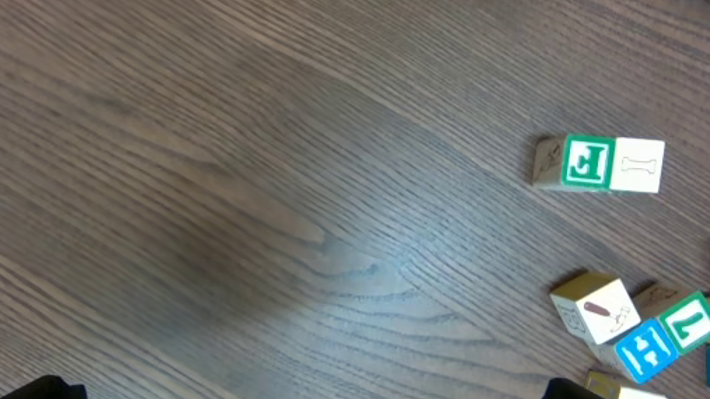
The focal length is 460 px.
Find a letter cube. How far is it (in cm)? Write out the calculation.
Location: (583, 163)
Opposite edges: (598, 189), (600, 137)
Apparent size = √((600 - 598)² + (189 - 137)²) = 52 px
Actual size ≈ 3.0 cm
Depth = focal length · actual size / apparent size = 460 · 3.0 / 52 = 26.5 cm
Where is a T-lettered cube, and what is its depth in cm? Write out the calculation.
Location: (593, 300)
Opposite edges: (579, 276), (611, 338)
Apparent size = √((611 - 579)² + (338 - 276)²) = 70 px
Actual size ≈ 4.2 cm
Depth = focal length · actual size / apparent size = 460 · 4.2 / 70 = 27.6 cm
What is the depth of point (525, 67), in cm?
29.2
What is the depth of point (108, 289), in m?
0.294
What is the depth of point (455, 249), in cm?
29.8
